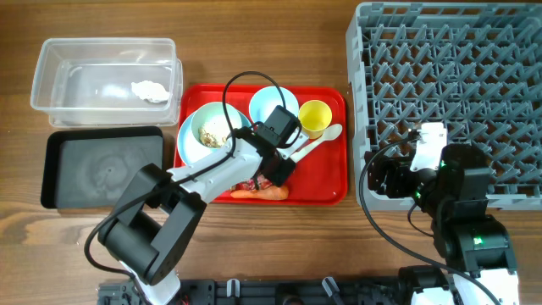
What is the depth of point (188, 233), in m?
0.46
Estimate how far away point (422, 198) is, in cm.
60.0
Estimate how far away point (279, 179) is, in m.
0.81
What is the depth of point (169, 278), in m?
0.62
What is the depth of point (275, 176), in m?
0.81
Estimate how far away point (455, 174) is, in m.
0.52
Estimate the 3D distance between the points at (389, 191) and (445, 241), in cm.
15.3
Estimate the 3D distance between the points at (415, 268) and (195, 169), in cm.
45.9
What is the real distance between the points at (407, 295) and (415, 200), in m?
0.19
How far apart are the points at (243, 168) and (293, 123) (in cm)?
18.0
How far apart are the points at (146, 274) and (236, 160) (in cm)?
20.0
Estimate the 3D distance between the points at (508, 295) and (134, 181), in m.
0.47
